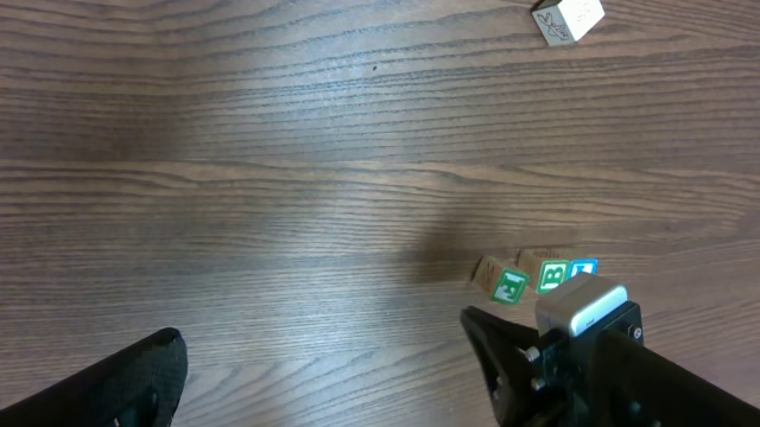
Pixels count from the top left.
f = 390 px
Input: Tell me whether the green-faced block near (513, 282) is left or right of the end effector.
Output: right
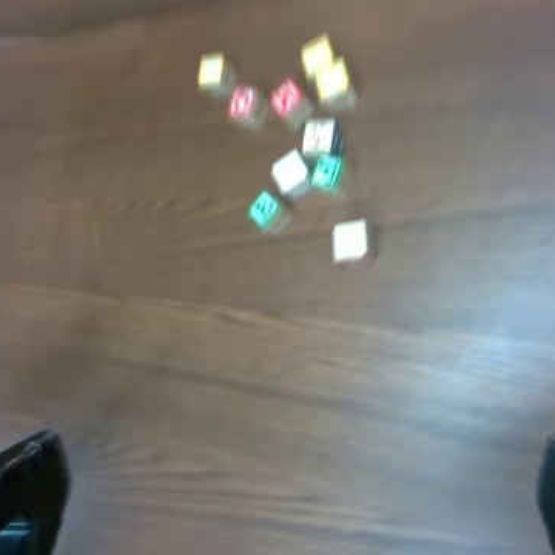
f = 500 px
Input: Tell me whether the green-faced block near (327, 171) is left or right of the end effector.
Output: right
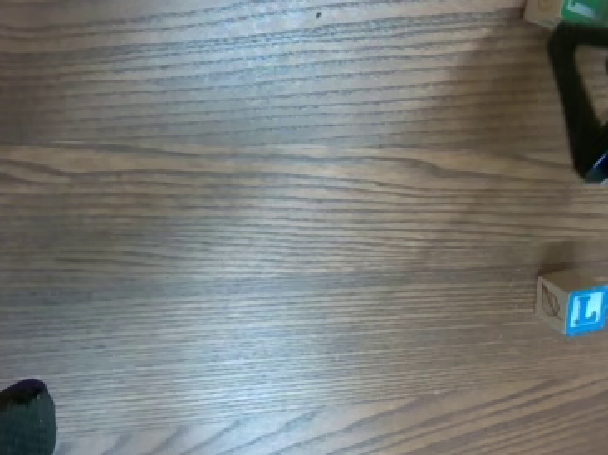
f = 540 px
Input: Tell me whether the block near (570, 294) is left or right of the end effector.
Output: right
